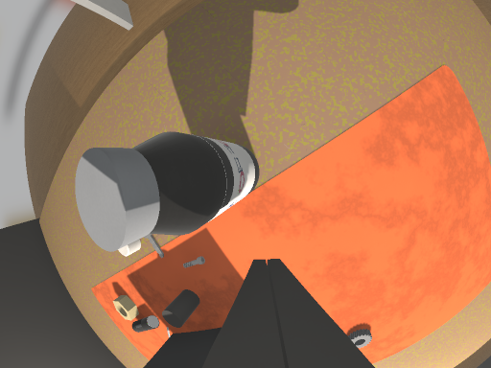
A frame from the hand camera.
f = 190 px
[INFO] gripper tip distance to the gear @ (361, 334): 0.168 meters
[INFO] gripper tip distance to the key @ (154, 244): 0.152 meters
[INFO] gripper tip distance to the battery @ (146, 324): 0.252 meters
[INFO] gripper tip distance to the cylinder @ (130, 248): 0.171 meters
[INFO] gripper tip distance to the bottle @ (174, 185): 0.057 meters
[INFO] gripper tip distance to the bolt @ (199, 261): 0.103 meters
